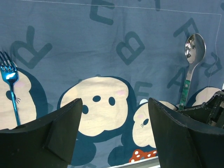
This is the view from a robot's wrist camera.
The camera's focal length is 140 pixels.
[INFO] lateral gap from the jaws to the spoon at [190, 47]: Right: 0.168 m.
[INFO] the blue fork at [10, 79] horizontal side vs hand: Left.
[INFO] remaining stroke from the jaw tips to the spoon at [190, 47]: 0.175 m.
